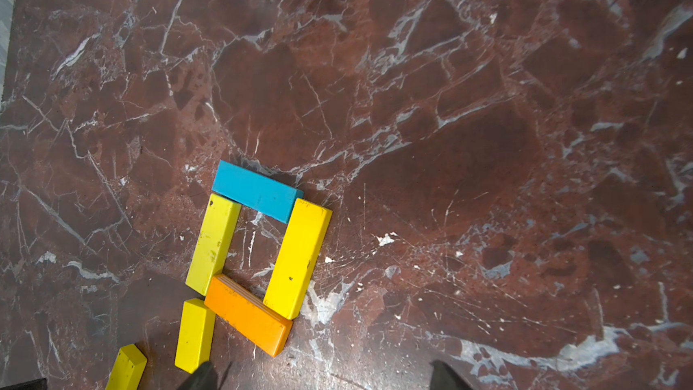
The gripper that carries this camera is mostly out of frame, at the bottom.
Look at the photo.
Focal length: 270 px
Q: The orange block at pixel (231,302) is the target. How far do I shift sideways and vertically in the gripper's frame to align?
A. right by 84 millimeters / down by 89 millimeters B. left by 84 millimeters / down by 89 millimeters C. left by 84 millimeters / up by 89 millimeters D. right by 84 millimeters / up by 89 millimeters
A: B
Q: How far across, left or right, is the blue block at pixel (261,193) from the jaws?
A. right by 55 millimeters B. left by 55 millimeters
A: B
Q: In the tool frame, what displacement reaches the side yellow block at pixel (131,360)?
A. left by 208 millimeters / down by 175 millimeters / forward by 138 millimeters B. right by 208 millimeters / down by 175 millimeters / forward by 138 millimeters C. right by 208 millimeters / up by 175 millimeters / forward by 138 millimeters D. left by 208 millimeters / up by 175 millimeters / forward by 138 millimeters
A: A
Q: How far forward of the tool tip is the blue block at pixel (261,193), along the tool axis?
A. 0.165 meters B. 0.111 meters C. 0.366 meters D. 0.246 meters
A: A
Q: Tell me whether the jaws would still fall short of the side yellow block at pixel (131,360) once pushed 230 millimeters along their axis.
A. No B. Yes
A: A
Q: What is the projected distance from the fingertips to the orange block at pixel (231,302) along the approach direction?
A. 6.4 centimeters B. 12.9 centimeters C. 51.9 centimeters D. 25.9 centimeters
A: B
